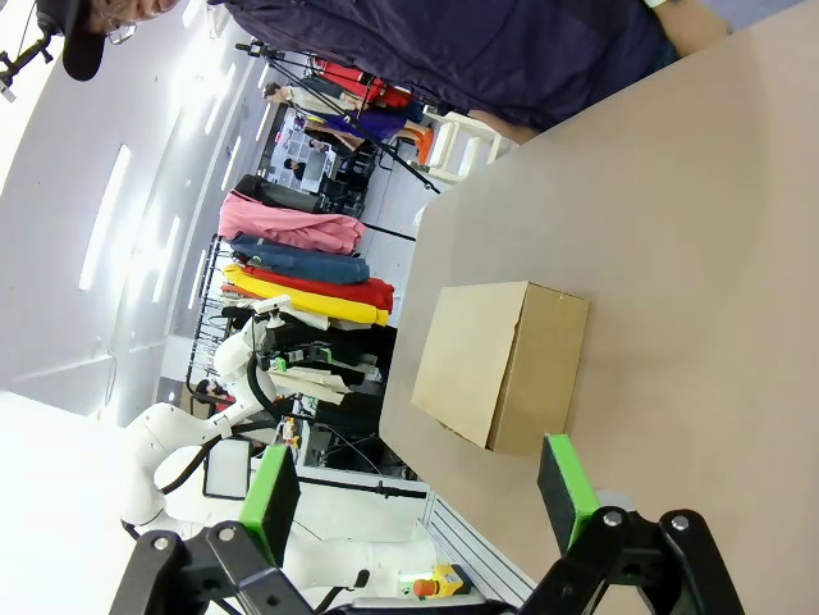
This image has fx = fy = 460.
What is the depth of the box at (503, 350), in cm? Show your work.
Physical size ≈ 17.8 cm
Edges: (480, 446), (521, 282)
Apparent size = √((521 - 480)² + (446 - 282)²) = 169 px
Depth = focal length × physical size / apparent size = 460 × 17.8 / 169 = 48.4 cm
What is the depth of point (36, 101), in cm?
161.0
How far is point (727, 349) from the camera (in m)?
0.309
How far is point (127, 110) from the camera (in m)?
2.758
